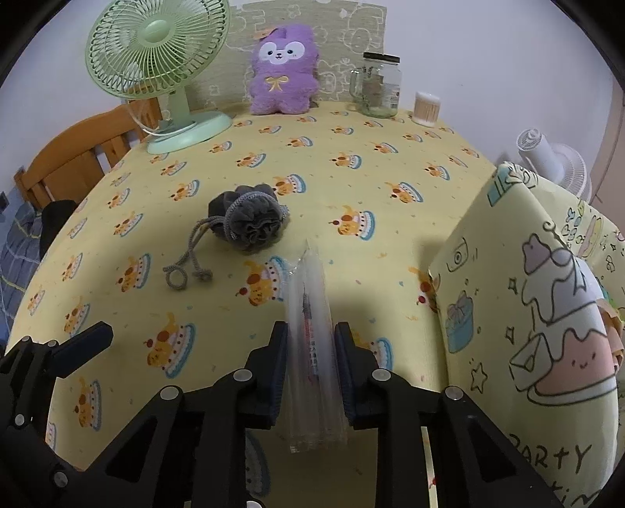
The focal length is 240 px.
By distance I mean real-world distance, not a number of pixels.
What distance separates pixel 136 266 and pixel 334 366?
17.8 centimetres

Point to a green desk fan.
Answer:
(160,67)

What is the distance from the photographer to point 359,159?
26.6 cm

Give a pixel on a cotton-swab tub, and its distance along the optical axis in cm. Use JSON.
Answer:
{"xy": [427, 107], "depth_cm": 36.3}

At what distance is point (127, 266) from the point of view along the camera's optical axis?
0.543 ft

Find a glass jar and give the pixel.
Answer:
(380, 86)

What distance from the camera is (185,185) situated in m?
0.239

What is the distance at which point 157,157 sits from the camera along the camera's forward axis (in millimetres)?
306

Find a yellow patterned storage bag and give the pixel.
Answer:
(538, 297)

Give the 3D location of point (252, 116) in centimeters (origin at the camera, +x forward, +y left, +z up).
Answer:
(40.1, 11.6, 30.5)

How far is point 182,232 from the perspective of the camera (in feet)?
0.617

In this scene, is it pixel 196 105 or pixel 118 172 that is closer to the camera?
pixel 118 172

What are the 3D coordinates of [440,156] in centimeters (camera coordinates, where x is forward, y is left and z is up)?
(28.9, -19.1, 16.6)

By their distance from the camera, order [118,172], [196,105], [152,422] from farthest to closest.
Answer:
[196,105] → [118,172] → [152,422]

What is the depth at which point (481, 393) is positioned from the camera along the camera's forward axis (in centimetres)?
7.1

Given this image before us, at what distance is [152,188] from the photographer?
0.796 ft

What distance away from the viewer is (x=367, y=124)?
0.359 metres

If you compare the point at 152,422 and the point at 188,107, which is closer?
the point at 152,422

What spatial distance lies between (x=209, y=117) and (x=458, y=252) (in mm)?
459

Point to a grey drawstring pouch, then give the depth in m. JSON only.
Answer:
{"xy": [250, 222], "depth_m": 0.147}

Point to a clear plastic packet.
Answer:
(311, 313)

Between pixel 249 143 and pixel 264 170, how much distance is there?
99 mm

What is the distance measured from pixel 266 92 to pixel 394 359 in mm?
471
